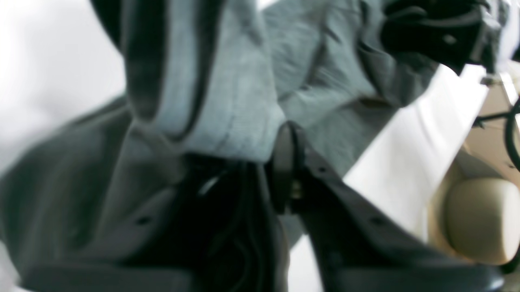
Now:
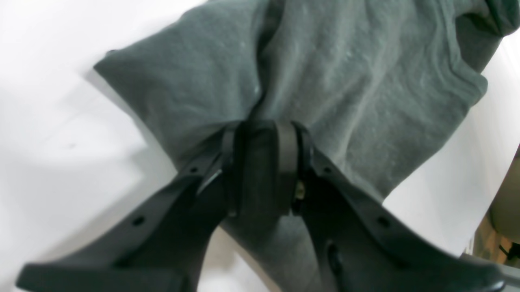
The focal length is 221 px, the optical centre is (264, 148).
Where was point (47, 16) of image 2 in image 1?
out of view
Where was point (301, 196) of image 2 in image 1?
on the gripper
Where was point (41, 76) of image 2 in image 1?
out of view
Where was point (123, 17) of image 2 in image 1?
out of view
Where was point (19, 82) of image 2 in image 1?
out of view
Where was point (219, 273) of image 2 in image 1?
out of view
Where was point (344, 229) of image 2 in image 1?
on the gripper
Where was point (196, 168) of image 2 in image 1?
on the gripper
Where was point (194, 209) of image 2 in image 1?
on the gripper
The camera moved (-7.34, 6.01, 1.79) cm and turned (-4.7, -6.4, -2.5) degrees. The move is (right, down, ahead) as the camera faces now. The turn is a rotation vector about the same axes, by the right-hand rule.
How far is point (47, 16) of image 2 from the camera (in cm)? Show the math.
Match in image 1: out of view, so can't triangulate
Depth by eye ~ 9.1 cm
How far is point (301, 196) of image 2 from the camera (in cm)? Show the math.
Match in image 1: it moves with the camera, so can't triangulate
Depth by eye ~ 9.3 cm
